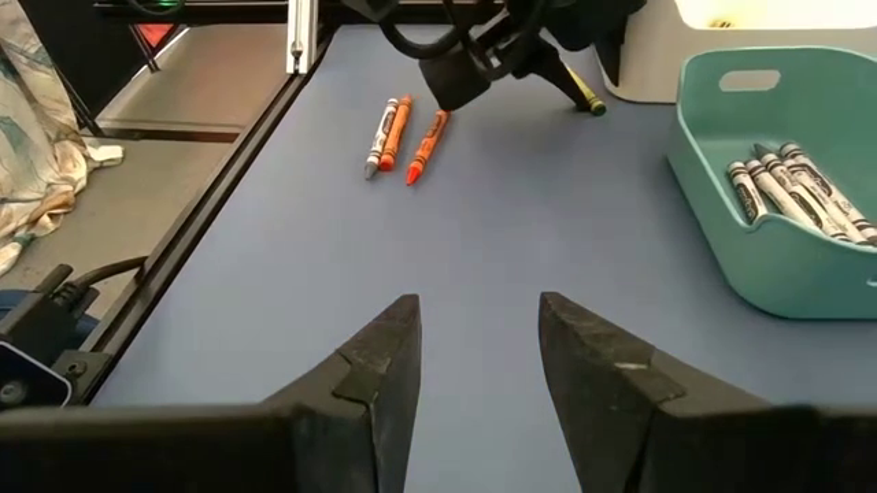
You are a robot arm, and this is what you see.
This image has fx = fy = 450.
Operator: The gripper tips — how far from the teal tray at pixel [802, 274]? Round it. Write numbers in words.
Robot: fifteen centimetres
